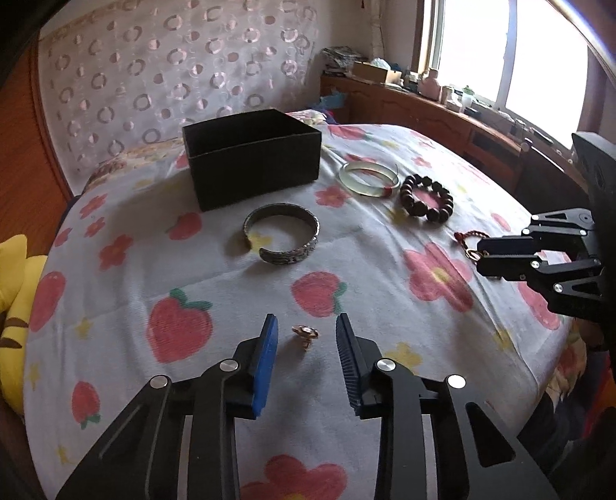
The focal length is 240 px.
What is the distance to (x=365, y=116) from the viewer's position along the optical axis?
1559 millimetres

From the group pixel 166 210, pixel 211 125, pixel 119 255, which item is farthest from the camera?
pixel 211 125

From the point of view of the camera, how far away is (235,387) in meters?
0.069

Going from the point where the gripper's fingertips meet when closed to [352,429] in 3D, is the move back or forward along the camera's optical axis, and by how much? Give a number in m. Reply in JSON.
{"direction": "back", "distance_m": 0.032}

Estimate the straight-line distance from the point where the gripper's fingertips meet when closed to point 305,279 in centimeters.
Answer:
3.8

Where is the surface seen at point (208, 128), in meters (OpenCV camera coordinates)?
(-0.125, -0.170, 0.247)

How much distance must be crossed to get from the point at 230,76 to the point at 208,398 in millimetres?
2143

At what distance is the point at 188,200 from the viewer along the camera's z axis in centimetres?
22.1

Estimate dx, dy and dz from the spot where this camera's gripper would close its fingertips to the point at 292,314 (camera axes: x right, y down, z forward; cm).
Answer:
(-0.9, -0.2, 1.2)

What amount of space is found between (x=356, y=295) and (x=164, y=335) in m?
0.129

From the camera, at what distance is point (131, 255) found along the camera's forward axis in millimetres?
169

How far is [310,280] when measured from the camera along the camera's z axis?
0.526 feet

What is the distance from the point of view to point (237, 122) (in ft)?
0.854

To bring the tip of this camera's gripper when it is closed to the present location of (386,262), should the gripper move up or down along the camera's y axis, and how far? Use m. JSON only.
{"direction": "up", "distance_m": 0.034}

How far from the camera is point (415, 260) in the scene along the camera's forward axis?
17.5 cm

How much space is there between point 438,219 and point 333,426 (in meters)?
0.201

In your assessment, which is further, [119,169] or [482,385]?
[119,169]

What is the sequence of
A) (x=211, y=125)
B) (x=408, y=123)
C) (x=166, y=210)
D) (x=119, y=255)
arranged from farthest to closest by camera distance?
(x=408, y=123), (x=211, y=125), (x=166, y=210), (x=119, y=255)

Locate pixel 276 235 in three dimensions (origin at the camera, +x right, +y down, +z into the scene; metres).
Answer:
(-0.025, -0.021, 0.187)

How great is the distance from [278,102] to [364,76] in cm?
78.8

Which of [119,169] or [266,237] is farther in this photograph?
[119,169]

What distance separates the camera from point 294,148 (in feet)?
0.663

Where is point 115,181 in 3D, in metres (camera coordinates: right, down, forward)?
(-0.304, -0.127, 0.266)

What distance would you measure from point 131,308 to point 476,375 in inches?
9.59

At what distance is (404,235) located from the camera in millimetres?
195

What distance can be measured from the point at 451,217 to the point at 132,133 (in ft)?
7.019

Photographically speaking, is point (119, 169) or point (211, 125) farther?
point (119, 169)
